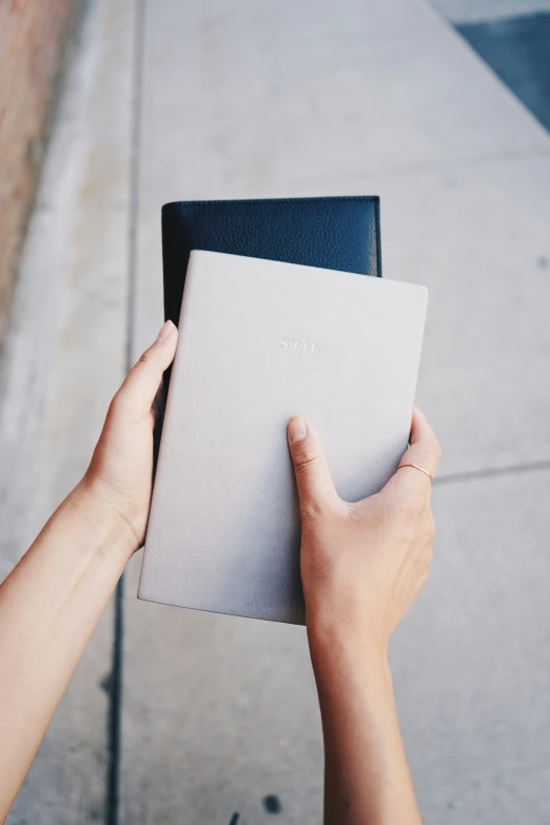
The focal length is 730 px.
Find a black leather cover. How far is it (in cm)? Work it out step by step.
Position in the image: (270, 234)
Edge pixels: (162, 242), (377, 228)
Span in pixels = sqrt((377 - 162)^2 + (242 - 228)^2) = 215 px
Physical span: about 14.3 cm
Depth = focal length * physical span / span in pixels = 730 * 14.3 / 215 = 48.6 cm
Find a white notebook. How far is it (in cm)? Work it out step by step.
Position in the image: (249, 410)
Edge pixels: (189, 606), (337, 274)
Span in pixels = sqrt((337 - 189)^2 + (606 - 274)^2) = 363 px
Physical span: about 21.3 cm
Depth = focal length * physical span / span in pixels = 730 * 21.3 / 363 = 42.8 cm
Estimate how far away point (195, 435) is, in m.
0.428
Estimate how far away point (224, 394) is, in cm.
42.7
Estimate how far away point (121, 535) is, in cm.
44.8
